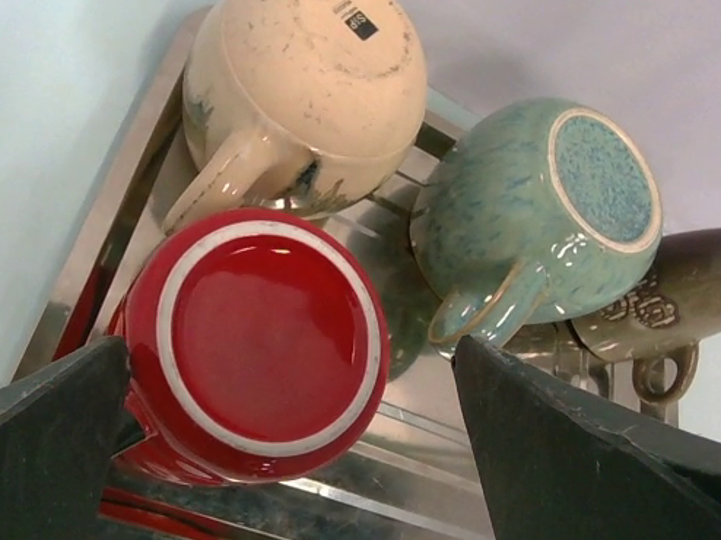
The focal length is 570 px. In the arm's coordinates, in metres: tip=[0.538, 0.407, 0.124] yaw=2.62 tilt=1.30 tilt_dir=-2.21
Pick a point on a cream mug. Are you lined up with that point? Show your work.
Cream mug: at (305, 75)
Where the gripper would land, going straight down: (271, 364)
Offset right in the image ≈ 0.010 m
Offset up in the image ≈ 0.103 m
Image right, in the arm's axes = (cos(yaw), sin(yaw)) = (cos(2.62), sin(2.62)) = (-0.867, 0.498)
Image up, in the arm's axes = (-sin(yaw), cos(yaw)) = (-0.498, -0.867)
Move = offset right · image right + offset up · image up = 0.010 · (-0.867, 0.498) + 0.103 · (-0.498, -0.867) = (-0.060, -0.084) m
New position = tip + move = (0.538, 0.407) + (-0.060, -0.084) = (0.478, 0.323) m
Length of the move = √((-0.060)² + (-0.084)²) = 0.103 m
Lined up (within 0.02 m)? 0.103 ≥ 0.02, so no
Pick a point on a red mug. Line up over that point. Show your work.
Red mug: at (250, 320)
Where the gripper would land, going straight down: (271, 364)
Offset right in the image ≈ -0.006 m
Offset up in the image ≈ 0.011 m
Image right, in the arm's axes = (cos(yaw), sin(yaw)) = (cos(2.62), sin(2.62)) = (-0.867, 0.498)
Image up, in the arm's axes = (-sin(yaw), cos(yaw)) = (-0.498, -0.867)
Move = offset right · image right + offset up · image up = -0.006 · (-0.867, 0.498) + 0.011 · (-0.498, -0.867) = (0.000, -0.013) m
New position = tip + move = (0.538, 0.407) + (0.000, -0.013) = (0.538, 0.394) m
Length of the move = √(0.000² + (-0.013)²) = 0.013 m
Lined up before moving (within 0.02 m)? 0.013 < 0.02, so yes
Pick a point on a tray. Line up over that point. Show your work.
Tray: at (383, 534)
Where the gripper would land, going straight down: (271, 364)
Offset right in the image ≈ 0.085 m
Offset up in the image ≈ -0.048 m
Image right, in the arm's axes = (cos(yaw), sin(yaw)) = (cos(2.62), sin(2.62)) = (-0.867, 0.498)
Image up, in the arm's axes = (-sin(yaw), cos(yaw)) = (-0.498, -0.867)
Move = offset right · image right + offset up · image up = 0.085 · (-0.867, 0.498) + (-0.048) · (-0.498, -0.867) = (-0.050, 0.084) m
New position = tip + move = (0.538, 0.407) + (-0.050, 0.084) = (0.488, 0.491) m
Length of the move = √((-0.050)² + 0.084²) = 0.098 m
Lined up before moving (within 0.02 m)? 0.098 ≥ 0.02, so no
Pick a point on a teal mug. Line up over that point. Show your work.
Teal mug: at (536, 221)
Where the gripper would land, going straight down: (271, 364)
Offset right in the image ≈ 0.119 m
Offset up in the image ≈ 0.073 m
Image right, in the arm's axes = (cos(yaw), sin(yaw)) = (cos(2.62), sin(2.62)) = (-0.867, 0.498)
Image up, in the arm's axes = (-sin(yaw), cos(yaw)) = (-0.498, -0.867)
Move = offset right · image right + offset up · image up = 0.119 · (-0.867, 0.498) + 0.073 · (-0.498, -0.867) = (-0.140, -0.004) m
New position = tip + move = (0.538, 0.407) + (-0.140, -0.004) = (0.398, 0.403) m
Length of the move = √((-0.140)² + (-0.004)²) = 0.140 m
Lined up before moving (within 0.02 m)? 0.140 ≥ 0.02, so no
